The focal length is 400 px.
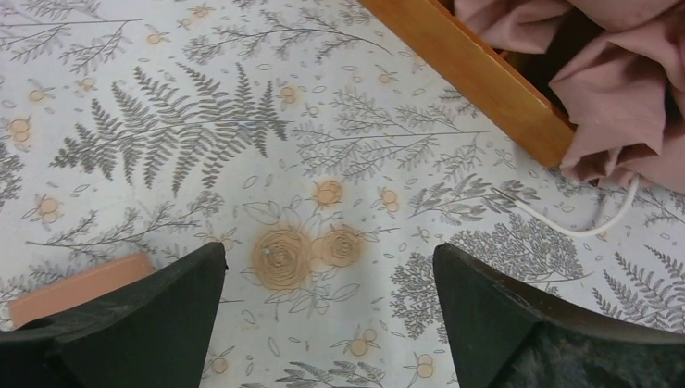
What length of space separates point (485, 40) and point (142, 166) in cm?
25.8

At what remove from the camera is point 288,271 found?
267 millimetres

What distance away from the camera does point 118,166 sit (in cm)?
26.4

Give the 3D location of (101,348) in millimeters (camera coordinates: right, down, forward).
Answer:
(-44, 28, 70)

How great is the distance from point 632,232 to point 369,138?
0.742 ft

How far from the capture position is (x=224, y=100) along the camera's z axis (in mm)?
291

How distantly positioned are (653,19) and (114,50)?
1.165 ft

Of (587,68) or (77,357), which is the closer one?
(77,357)

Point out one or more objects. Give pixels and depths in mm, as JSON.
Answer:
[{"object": "pink cloth", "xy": [638, 80], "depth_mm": 264}]

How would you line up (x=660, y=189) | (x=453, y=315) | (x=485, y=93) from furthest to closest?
(x=660, y=189) → (x=485, y=93) → (x=453, y=315)

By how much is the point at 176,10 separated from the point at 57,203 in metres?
0.166

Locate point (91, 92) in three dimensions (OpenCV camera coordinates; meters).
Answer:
(-0.176, -0.071, 0.274)

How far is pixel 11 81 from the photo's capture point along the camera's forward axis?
0.872ft

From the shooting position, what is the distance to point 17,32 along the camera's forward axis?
0.276 m

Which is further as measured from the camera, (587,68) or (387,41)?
(387,41)

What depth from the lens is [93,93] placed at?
10.81 inches

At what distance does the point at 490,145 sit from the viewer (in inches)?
12.73

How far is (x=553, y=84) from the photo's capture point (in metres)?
0.281
